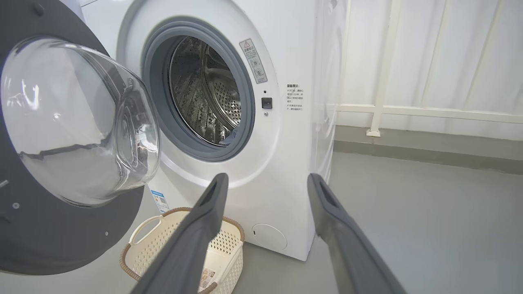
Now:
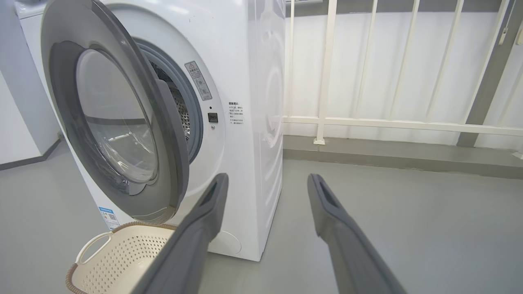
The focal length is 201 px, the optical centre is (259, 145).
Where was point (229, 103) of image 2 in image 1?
[288, 86]
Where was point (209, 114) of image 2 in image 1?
[263, 99]
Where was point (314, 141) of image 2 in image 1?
[368, 132]
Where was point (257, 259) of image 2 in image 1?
[303, 258]
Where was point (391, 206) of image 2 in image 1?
[463, 213]
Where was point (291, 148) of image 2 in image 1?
[341, 139]
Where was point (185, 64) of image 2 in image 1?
[240, 43]
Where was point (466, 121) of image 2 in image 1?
out of view
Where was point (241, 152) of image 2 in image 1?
[297, 143]
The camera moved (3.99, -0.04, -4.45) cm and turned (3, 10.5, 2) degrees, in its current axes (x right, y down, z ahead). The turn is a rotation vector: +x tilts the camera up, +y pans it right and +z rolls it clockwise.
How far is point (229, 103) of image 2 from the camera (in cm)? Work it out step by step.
In image 1: (288, 86)
Lens distortion: small
With the camera's turn undone = (288, 86) rotated by (-3, -10.5, -2) degrees = (249, 97)
Disparity in x = 249 - 229 = 20 px
Pixels from centre = 249 - 259 = -10 px
Depth = (focal length * move right - pixels from centre * move ahead) / disparity = (201 * 3.99 - (-10) * (-4.45)) / 20 = (801.99 - 44.5) / 20 = 757.49 / 20 = 37.9 cm
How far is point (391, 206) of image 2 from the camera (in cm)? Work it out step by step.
In image 1: (463, 213)
Lens distortion: too large to triangulate
Estimated depth: about 77.0 cm
